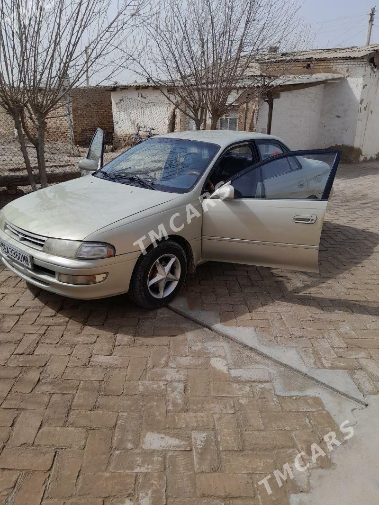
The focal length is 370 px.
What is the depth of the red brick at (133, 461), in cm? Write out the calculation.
Edge pixels: (111, 460), (163, 463)
Physical span ~ 29.6 cm
Apparent span = sqrt((163 - 111)**2 + (463 - 460)**2) = 52 px
Distance = focal length * physical span / apparent span = 370 * 29.6 / 52 = 210.6 cm
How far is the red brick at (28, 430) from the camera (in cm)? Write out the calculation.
Edge pixels: (32, 410), (18, 446)
Physical span ~ 24.0 cm
Apparent span = sqrt((32 - 18)**2 + (446 - 410)**2) = 39 px
Distance = focal length * physical span / apparent span = 370 * 24.0 / 39 = 227.7 cm
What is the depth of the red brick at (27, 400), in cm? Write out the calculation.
Edge pixels: (0, 401), (48, 401)
Physical span ~ 33.0 cm
Apparent span = 48 - 0 = 48 px
Distance = focal length * physical span / apparent span = 370 * 33.0 / 48 = 254.4 cm
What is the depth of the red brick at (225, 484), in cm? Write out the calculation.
Edge pixels: (196, 485), (252, 485)
Physical span ~ 30.7 cm
Apparent span = 252 - 196 = 56 px
Distance = focal length * physical span / apparent span = 370 * 30.7 / 56 = 202.8 cm
